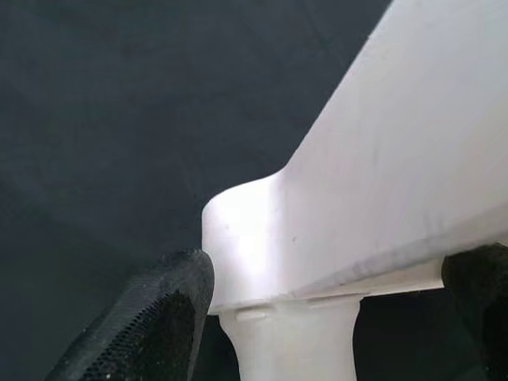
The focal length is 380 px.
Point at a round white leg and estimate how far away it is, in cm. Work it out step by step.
Pixel: (293, 345)
Edges: (241, 375), (354, 372)
Span in pixels = sqrt((354 - 241)**2 + (375 - 372)**2) = 113 px
Physical span ~ 3.4 cm
Depth = focal length * physical span / span in pixels = 380 * 3.4 / 113 = 11.4 cm
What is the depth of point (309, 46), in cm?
19.0
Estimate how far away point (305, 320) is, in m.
0.108
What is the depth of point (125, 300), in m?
0.068
